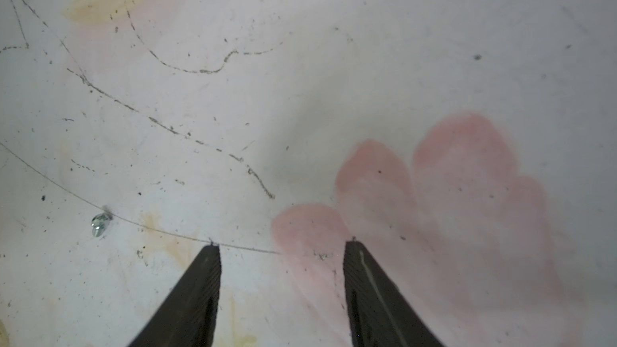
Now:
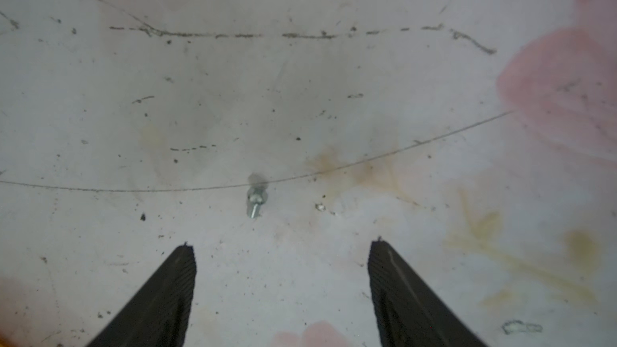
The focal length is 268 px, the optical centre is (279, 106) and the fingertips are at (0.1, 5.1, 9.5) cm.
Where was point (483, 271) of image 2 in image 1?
out of view
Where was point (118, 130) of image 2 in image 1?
[50, 132]
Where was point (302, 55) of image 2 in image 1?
[156, 136]
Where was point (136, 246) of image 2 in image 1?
[33, 216]
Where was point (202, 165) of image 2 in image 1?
[83, 180]
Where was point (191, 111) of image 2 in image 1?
[89, 141]
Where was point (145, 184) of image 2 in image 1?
[52, 176]
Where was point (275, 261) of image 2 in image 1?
[103, 280]
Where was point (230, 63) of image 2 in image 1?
[117, 121]
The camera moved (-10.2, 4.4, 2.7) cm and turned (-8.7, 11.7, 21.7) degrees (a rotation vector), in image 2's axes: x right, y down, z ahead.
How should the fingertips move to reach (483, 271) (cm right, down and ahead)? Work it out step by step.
Same point in image 1: out of view, so can't triangulate
Depth by eye ~ 12.9 cm
Right of the camera ~ 9.9 cm
Down from the camera ~ 7.4 cm
Offset = (right, down, depth) - fingertips = (9.9, 7.4, 12.9) - (0.1, 5.1, 9.5) = (9.8, 2.3, 3.4) cm
Would the fingertips close on that exact spot? no
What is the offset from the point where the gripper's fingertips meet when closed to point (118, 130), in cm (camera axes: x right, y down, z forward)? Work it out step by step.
Same point in image 1: (50, 132)
Lens distortion: small
Without the rotation = (50, 132) rotated by (8.7, -11.7, -21.7) degrees = (-29, 203)
Shift in x = -29 - 118 = -147 px
Pixels from centre = -29 - 279 = -308 px
Depth = (focal length * move right - pixels from centre * move ahead) / shift = (268 * (-10.2) - (-308) * 2.7) / (-147) = (-2733.6 - (-831.6)) / (-147) = -1902 / (-147) = 12.9 cm
Right of the camera = (x - centre x) * depth / focal length = (118 - 279) * 12.9 / 268 = -7.7 cm
Down from the camera = (y - centre y) * depth / focal length = (130 - 106) * 12.9 / 268 = 1.2 cm
Offset = (right, down, depth) - fingertips = (-7.7, 1.2, 12.9) - (0.1, 5.1, 9.5) = (-7.8, -3.9, 3.4) cm
Would the fingertips close on that exact spot? no
